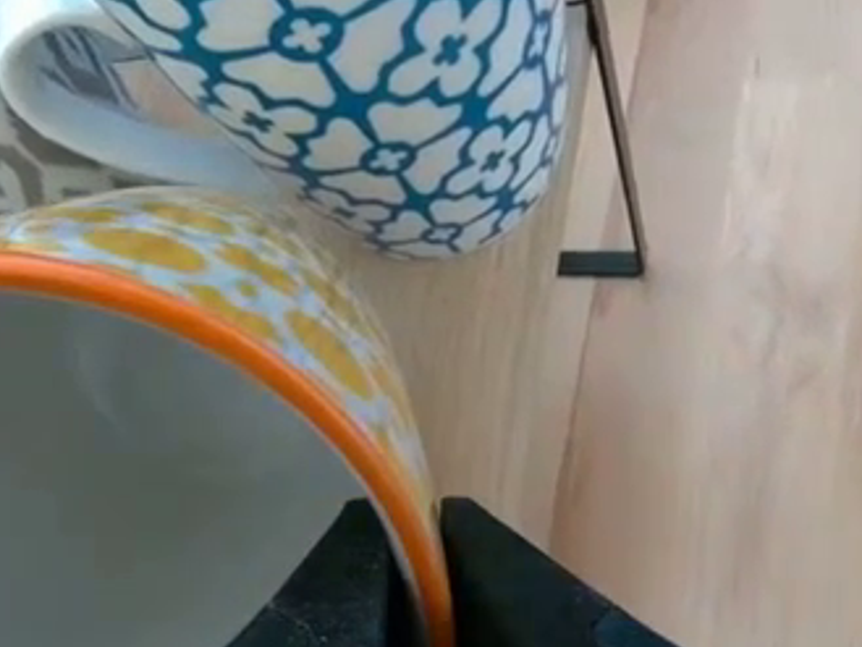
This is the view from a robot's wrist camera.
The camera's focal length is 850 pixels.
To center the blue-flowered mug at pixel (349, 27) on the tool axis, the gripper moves 0.4 inches left and 2.4 inches up.
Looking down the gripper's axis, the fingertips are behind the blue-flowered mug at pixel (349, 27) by 1.9 inches.
